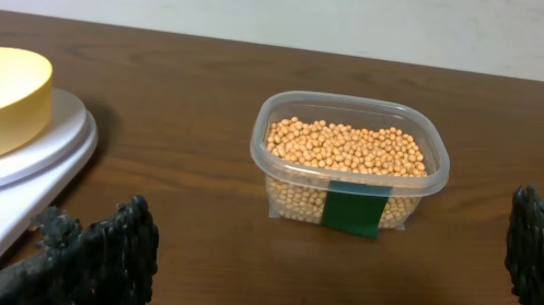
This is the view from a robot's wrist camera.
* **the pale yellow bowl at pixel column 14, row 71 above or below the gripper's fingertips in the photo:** above
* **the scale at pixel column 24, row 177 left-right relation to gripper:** left
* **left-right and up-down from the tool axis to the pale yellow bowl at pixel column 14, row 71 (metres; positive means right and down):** [-0.269, 0.028]
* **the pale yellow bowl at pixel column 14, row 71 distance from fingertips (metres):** 0.346
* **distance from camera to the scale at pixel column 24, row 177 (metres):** 0.264
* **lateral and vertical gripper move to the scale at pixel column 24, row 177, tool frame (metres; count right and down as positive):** [-0.225, 0.087]
